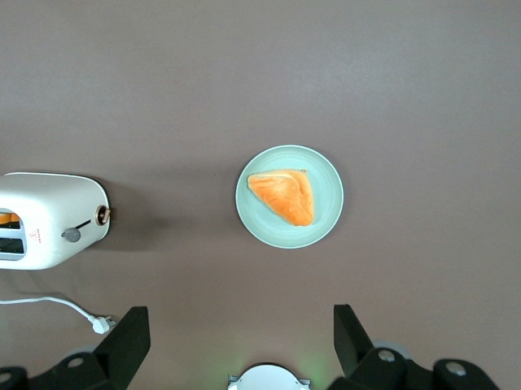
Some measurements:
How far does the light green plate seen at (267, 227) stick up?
~1.9 centimeters
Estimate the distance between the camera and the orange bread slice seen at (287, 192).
~56.2 centimeters
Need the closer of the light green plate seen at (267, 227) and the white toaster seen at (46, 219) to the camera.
The white toaster
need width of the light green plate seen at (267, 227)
~20.3 centimeters
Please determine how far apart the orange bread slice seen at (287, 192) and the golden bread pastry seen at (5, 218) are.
~45.2 centimeters
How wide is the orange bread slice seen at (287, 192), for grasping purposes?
~10.3 centimeters
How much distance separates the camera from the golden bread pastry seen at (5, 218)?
~48.0 centimeters
